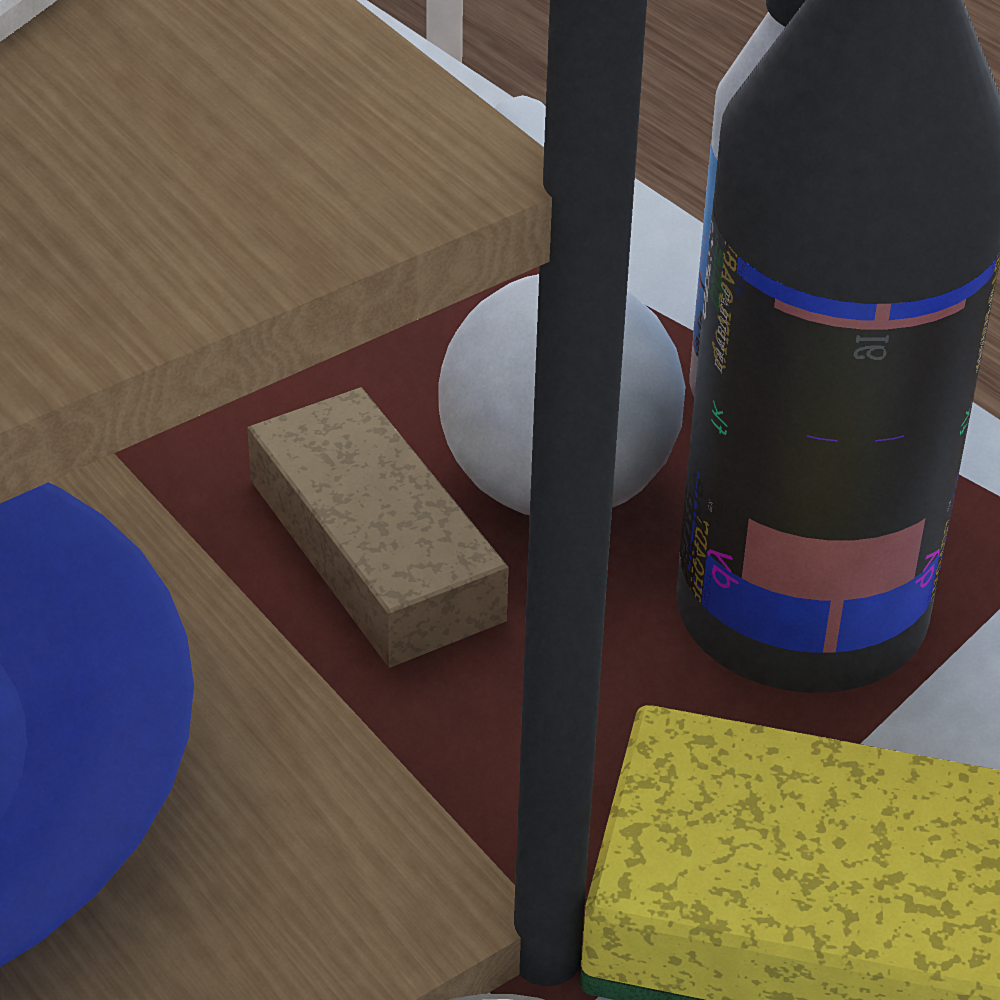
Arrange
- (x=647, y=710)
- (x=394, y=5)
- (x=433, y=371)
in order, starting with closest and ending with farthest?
(x=647, y=710) < (x=433, y=371) < (x=394, y=5)

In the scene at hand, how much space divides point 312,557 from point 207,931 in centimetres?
13.4

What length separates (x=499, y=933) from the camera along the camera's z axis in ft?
1.891

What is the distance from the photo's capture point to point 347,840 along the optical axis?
595 millimetres

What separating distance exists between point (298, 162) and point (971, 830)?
240 millimetres

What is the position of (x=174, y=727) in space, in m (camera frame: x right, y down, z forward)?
(-0.076, 0.053, 0.592)

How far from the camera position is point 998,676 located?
0.658 meters

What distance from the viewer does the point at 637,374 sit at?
0.658 metres

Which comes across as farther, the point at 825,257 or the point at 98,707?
the point at 98,707

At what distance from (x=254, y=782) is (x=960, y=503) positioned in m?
0.222

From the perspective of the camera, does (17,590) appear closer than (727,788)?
No

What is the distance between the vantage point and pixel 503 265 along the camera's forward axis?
17.22 inches

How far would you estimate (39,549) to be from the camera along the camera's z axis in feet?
2.110

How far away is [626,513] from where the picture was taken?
2.296 ft

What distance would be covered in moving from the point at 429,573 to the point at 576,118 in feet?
0.806

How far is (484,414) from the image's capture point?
65.9 cm

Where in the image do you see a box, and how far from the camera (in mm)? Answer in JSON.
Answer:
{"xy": [378, 526], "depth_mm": 663}

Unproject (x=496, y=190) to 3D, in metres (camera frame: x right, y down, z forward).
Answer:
(-0.001, -0.053, 0.436)
